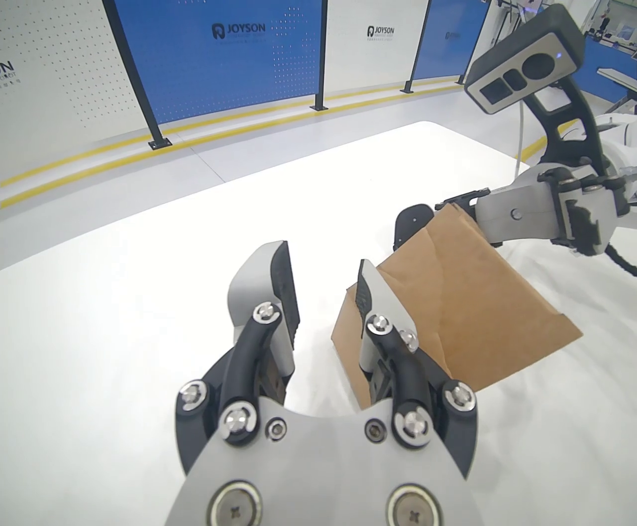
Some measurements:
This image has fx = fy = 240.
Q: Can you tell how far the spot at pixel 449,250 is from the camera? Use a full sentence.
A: Seen from the camera, the spot at pixel 449,250 lies at a depth of 0.117m.
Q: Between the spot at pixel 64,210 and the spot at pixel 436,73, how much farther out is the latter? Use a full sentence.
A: The difference in camera distance, the spot at pixel 436,73 minus the spot at pixel 64,210, is 1.852m.
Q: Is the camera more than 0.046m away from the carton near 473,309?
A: Yes
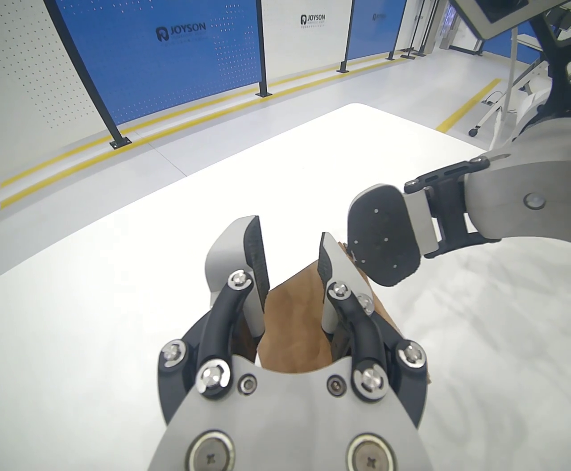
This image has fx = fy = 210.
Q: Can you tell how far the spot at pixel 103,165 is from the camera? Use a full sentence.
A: Seen from the camera, the spot at pixel 103,165 lies at a depth of 1.511m.
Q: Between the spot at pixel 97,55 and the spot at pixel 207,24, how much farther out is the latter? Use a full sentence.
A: The difference in camera distance, the spot at pixel 207,24 minus the spot at pixel 97,55, is 0.319m.
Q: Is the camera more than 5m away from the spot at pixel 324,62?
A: No
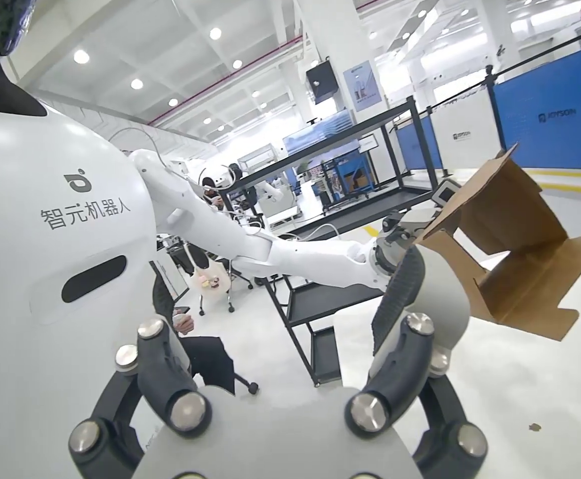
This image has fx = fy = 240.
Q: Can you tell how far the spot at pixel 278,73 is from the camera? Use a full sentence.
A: Seen from the camera, the spot at pixel 278,73 lies at a depth of 5.464m.
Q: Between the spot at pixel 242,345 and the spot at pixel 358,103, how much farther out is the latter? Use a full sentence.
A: The difference in camera distance, the spot at pixel 358,103 minus the spot at pixel 242,345, is 1.644m.
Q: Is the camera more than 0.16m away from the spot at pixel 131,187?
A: Yes
